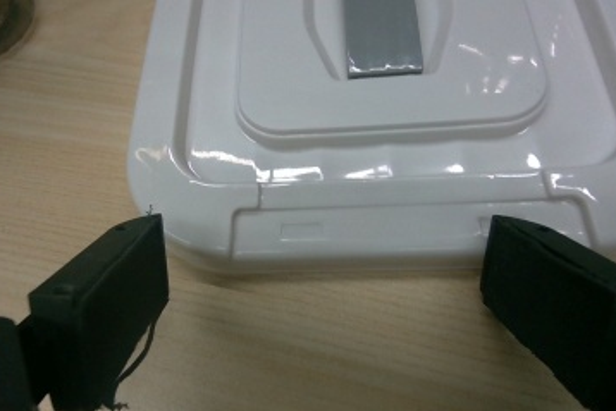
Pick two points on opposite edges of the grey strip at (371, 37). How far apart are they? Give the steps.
True size ≈ 2.4 cm
Edges: (346, 39), (418, 35)
Size in pixels = √((418 - 346)² + (39 - 35)²) = 72 px
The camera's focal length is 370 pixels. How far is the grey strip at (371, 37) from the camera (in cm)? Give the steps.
Depth = focal length × true size / size in pixels = 370 × 2.4 / 72 = 12.3 cm
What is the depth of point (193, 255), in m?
0.109
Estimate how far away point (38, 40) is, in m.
0.168
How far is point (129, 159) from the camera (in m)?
0.119
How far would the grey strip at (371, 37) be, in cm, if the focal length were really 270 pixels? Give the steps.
Depth = focal length × true size / size in pixels = 270 × 2.4 / 72 = 9.0 cm
